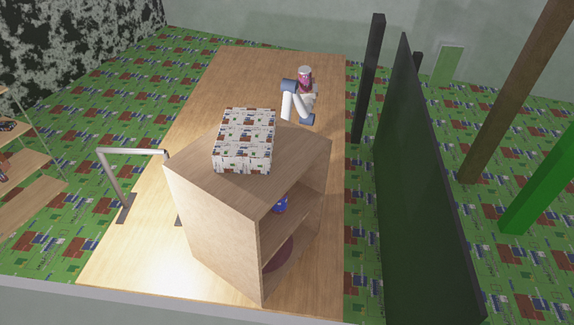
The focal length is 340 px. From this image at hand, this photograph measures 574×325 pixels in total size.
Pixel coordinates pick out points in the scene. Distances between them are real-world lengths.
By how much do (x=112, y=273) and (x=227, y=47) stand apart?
1769 mm

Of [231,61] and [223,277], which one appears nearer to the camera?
[223,277]

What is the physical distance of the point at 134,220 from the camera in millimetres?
1340

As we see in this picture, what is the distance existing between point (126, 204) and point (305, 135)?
821 millimetres

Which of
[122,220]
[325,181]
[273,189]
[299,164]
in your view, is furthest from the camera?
[122,220]

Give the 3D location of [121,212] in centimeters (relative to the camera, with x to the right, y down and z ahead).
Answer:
(-66.3, 20.2, 135.1)

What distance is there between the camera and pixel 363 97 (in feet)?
8.713

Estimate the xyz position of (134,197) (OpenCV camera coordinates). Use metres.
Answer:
(-0.639, 0.146, 1.411)

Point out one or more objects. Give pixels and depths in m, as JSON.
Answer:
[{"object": "box", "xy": [245, 141], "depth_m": 0.883}, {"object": "can", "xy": [304, 78], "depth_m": 1.629}]

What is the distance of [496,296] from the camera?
201.0 cm

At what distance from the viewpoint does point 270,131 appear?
915 millimetres

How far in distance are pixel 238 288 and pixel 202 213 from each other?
0.349 metres

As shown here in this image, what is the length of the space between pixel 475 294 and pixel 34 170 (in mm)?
2637

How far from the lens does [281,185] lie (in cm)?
85.8

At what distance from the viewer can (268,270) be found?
1.158 m

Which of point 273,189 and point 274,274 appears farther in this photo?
point 274,274

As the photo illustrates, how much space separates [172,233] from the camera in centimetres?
130.0

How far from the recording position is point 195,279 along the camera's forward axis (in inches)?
45.95
